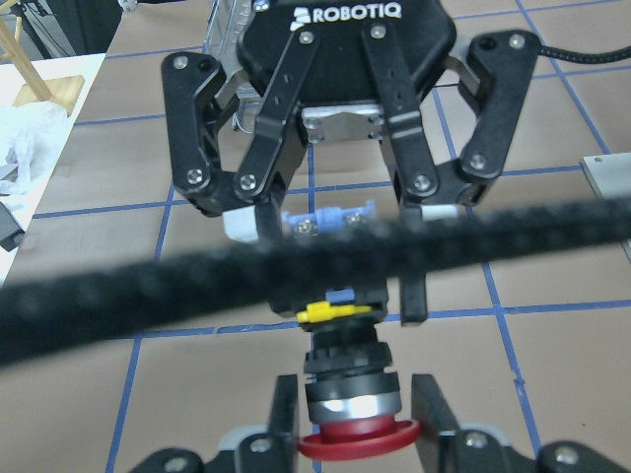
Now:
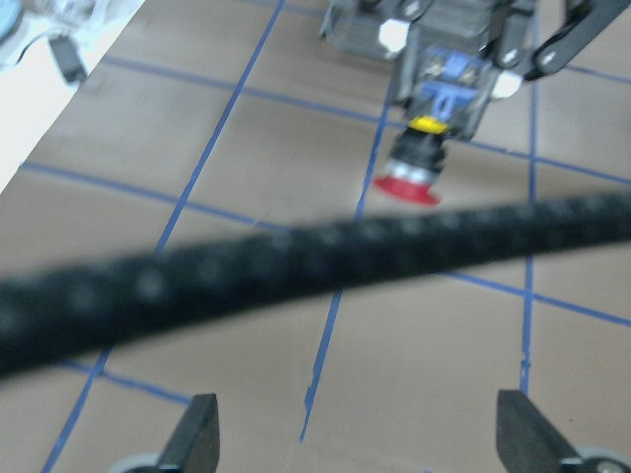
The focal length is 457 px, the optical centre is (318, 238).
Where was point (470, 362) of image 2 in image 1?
[465, 398]
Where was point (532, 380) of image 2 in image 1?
[532, 397]
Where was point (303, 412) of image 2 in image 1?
out of view
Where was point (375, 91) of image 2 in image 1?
hidden
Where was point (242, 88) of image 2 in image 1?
[171, 202]
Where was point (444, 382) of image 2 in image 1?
hidden
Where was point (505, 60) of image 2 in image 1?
moved
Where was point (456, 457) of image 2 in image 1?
out of view
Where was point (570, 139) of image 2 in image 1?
hidden
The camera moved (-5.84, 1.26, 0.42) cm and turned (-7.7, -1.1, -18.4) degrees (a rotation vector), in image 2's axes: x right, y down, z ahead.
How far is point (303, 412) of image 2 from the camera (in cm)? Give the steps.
Match in image 1: out of view, so can't triangulate
Estimated depth ≈ 50.8 cm
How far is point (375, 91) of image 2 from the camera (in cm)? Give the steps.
Match in image 1: hidden, so can't triangulate
Estimated depth ≈ 75.7 cm
